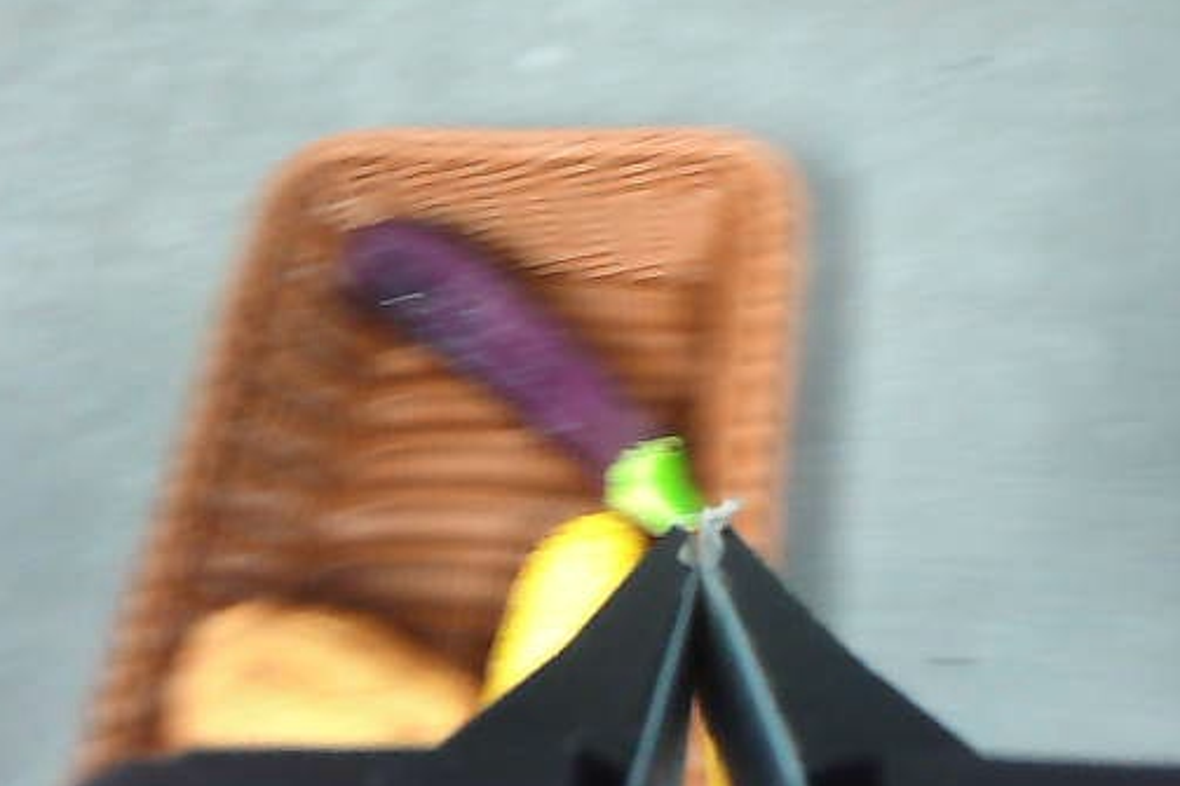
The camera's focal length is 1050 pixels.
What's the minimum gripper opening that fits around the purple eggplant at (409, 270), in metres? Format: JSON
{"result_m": 0.035}

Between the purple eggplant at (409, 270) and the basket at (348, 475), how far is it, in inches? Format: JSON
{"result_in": 3.2}

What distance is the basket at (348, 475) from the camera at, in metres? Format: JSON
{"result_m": 0.393}

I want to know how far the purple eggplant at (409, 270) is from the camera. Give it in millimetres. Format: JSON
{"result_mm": 379}

